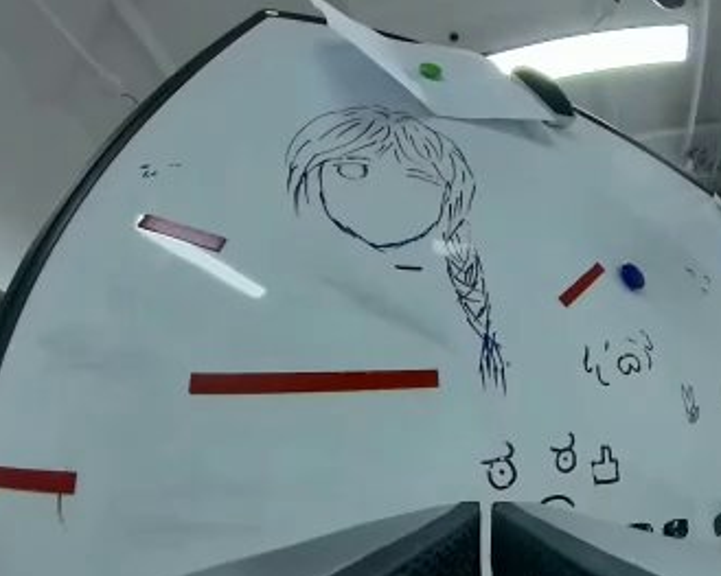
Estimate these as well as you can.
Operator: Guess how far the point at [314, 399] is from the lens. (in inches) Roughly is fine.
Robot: Approximately 7 in.
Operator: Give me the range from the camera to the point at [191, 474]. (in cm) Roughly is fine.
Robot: Approximately 14 cm.
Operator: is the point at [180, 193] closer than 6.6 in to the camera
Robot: No.
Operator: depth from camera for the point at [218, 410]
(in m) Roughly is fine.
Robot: Approximately 0.16 m.
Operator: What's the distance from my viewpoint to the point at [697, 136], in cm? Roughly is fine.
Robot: Approximately 162 cm.
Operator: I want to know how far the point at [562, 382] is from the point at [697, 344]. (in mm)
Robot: Approximately 210 mm.
